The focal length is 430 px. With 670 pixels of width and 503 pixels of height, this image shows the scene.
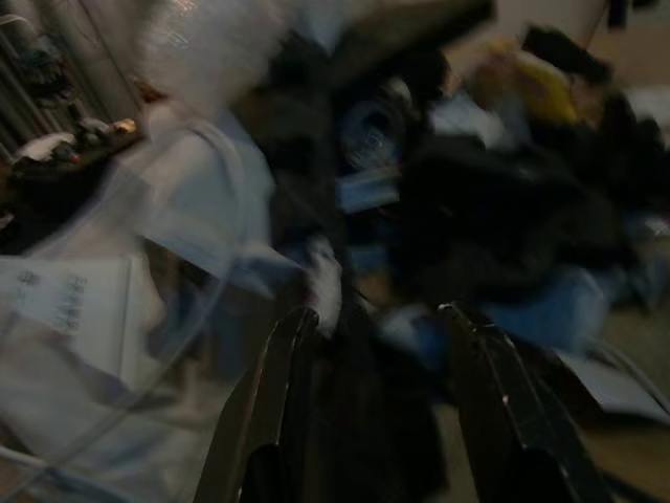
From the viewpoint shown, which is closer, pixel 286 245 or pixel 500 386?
pixel 500 386

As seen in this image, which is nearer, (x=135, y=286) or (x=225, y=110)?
(x=135, y=286)

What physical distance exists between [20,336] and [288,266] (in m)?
0.133

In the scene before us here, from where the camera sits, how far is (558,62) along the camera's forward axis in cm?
36.8

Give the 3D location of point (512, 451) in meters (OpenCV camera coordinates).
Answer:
(0.027, 0.032, 0.068)

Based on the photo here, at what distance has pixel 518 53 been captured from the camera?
1.075 ft

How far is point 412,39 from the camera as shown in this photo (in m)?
0.270

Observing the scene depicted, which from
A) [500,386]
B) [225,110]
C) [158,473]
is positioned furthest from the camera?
[225,110]

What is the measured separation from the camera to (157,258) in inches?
7.31

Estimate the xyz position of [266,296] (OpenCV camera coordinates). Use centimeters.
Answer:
(-3.1, 1.9, 17.9)

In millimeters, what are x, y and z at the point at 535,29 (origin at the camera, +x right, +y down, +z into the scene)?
(166, -188, 368)

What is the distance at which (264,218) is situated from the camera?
191mm

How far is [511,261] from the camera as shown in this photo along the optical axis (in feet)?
0.650

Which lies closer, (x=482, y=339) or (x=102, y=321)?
(x=482, y=339)

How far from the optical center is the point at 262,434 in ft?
0.217

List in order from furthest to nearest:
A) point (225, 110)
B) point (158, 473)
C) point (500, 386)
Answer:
point (225, 110), point (158, 473), point (500, 386)

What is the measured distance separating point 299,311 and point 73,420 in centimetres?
13.8

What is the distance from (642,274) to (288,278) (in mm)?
191

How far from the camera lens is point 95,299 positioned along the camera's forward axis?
198mm

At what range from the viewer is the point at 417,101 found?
0.996ft

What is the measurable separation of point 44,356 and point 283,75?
0.636 ft

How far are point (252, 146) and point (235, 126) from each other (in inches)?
0.69

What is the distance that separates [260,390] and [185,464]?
0.128m
